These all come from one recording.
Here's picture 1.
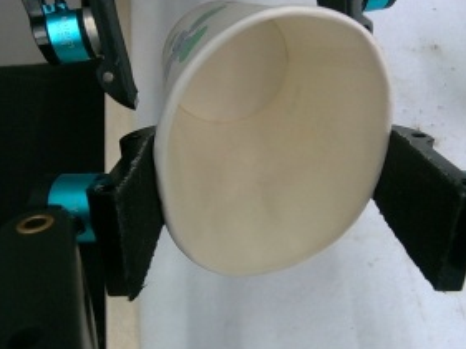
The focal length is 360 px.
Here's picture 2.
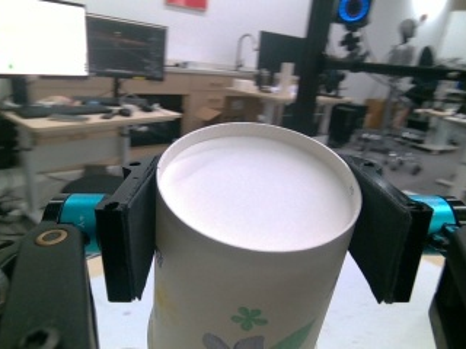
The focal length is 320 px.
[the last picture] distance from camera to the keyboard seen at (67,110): 147.7 centimetres
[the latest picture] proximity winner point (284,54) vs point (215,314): Point (215,314)
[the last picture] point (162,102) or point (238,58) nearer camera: Point (162,102)
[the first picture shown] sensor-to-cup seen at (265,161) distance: 12.8 centimetres
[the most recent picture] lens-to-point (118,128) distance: 199.6 centimetres
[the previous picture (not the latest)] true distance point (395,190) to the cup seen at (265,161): 4.8 centimetres
